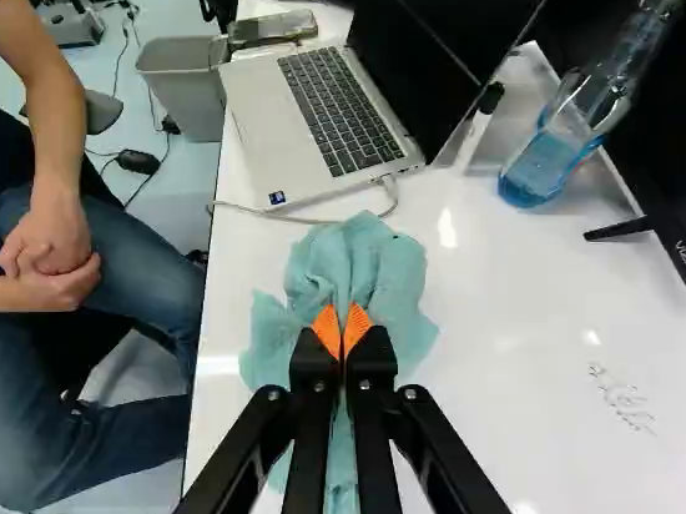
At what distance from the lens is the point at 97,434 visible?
519 mm

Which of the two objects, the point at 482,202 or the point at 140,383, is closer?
the point at 482,202

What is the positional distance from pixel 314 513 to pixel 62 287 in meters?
0.58

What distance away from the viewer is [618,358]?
0.29m

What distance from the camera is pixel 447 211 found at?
377mm

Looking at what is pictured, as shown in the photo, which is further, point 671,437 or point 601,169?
point 601,169

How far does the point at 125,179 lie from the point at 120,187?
52 millimetres

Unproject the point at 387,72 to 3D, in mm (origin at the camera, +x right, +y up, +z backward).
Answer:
(66, 272, -449)

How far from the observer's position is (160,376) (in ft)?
3.27

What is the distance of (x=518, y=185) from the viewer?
35.7 cm

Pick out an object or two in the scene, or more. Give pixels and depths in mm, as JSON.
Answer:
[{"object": "dark handwriting", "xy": [624, 399], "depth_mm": 275}, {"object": "glossy white tabletop", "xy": [516, 318], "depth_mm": 313}]

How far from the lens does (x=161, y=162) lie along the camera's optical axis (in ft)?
4.82

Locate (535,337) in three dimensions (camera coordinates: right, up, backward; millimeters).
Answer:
(197, -82, -303)

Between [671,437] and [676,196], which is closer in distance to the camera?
[671,437]

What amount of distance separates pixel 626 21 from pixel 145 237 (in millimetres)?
728

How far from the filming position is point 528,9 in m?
0.27

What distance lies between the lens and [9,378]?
45.3 cm

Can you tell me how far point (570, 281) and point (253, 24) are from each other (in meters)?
0.66
